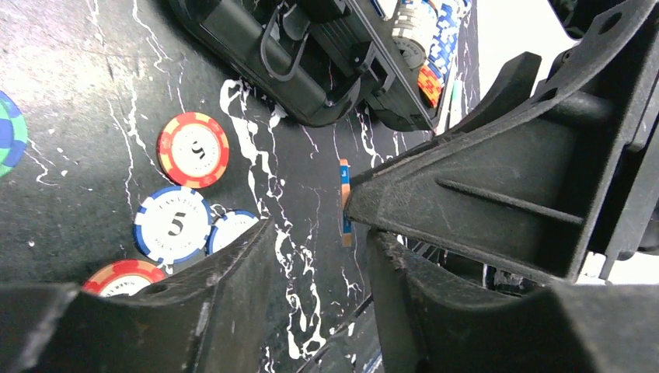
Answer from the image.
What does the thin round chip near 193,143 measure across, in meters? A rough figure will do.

Probably around 0.04 m.

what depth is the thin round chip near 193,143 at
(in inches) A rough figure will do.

Estimated at 7 in.

